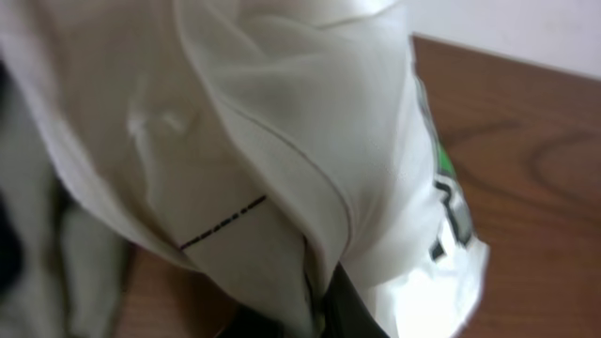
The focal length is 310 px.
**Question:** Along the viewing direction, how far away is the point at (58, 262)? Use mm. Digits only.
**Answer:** 146

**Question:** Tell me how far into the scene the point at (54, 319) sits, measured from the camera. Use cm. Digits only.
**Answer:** 14.4

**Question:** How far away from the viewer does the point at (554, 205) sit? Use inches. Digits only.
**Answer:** 9.9

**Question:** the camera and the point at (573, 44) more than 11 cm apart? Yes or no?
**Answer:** yes

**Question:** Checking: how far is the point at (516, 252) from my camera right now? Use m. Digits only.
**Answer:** 0.229

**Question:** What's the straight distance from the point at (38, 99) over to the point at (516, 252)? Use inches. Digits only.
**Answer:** 12.7

